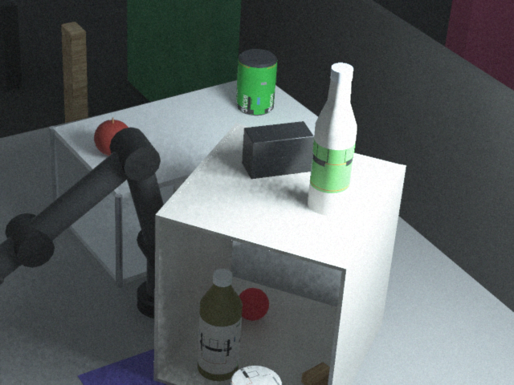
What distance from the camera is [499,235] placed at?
206.2 centimetres

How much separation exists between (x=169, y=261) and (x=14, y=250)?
0.830 ft

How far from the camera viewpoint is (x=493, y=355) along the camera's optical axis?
198.1cm

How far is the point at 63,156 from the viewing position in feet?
8.00

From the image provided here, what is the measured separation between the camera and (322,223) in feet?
5.60

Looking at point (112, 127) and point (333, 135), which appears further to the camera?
point (112, 127)

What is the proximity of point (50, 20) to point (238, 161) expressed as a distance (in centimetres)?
284.1

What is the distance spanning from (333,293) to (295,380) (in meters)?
0.25

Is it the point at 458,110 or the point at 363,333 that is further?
the point at 458,110

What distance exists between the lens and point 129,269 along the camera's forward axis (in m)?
2.10

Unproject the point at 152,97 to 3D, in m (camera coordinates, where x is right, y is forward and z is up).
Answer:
(-0.359, 3.976, 0.326)

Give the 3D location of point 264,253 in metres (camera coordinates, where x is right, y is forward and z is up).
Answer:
(0.014, 2.188, -0.116)

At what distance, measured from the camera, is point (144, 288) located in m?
2.02

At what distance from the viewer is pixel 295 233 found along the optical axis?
5.516ft

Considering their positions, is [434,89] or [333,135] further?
[434,89]

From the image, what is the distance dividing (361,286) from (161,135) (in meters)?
0.57

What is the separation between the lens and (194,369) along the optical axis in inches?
74.71
